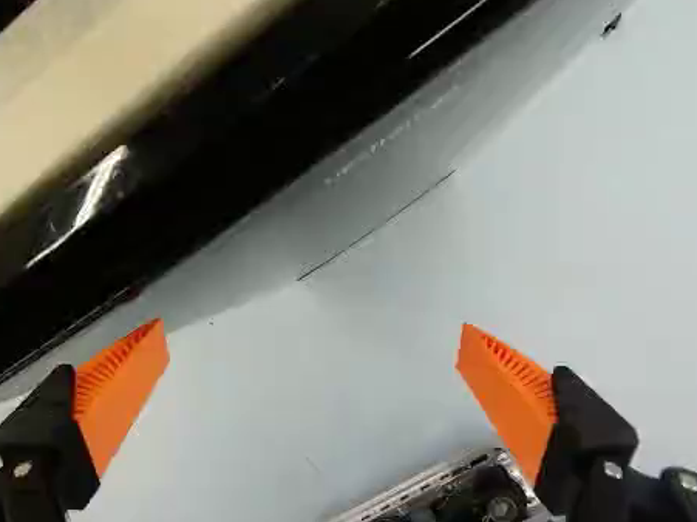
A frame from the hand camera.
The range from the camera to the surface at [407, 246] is 90.6 centimeters.
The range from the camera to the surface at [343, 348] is 90.3 centimeters.
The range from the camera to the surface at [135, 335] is 15.2 centimeters.
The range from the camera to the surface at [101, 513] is 92.5 centimeters.
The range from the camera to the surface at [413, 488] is 82.9 centimeters.
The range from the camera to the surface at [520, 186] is 90.1 centimeters.
